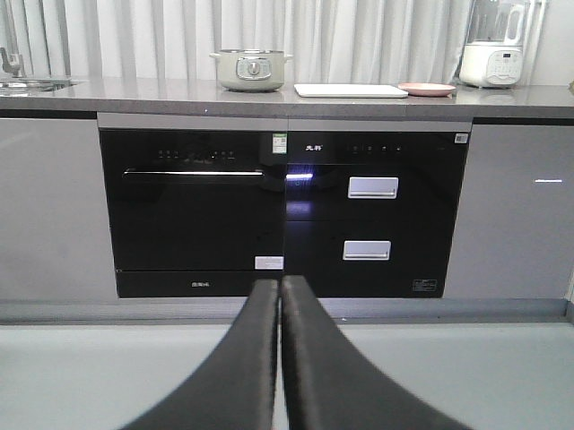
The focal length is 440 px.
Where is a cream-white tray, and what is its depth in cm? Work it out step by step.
Position in the image: (350, 90)
Edge pixels: (296, 91), (406, 91)
Span in the image = 406 - 296 = 110 px
Physical span ≈ 39.0 cm
Distance = focal length × physical span / span in the image = 440 × 39.0 / 110 = 156.0 cm
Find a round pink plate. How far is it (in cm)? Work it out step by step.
Position in the image: (427, 90)
Edge pixels: (401, 88), (454, 91)
Span in the image = √((454 - 401)² + (91 - 88)²) = 53 px
Physical span ≈ 17.9 cm
Distance = focal length × physical span / span in the image = 440 × 17.9 / 53 = 148.6 cm
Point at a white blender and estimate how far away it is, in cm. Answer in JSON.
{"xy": [491, 45], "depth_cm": 175.0}
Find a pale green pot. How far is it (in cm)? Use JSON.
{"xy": [251, 69], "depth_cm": 151.0}
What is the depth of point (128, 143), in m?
1.402
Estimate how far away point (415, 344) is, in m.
1.565
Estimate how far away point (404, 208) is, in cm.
152.1
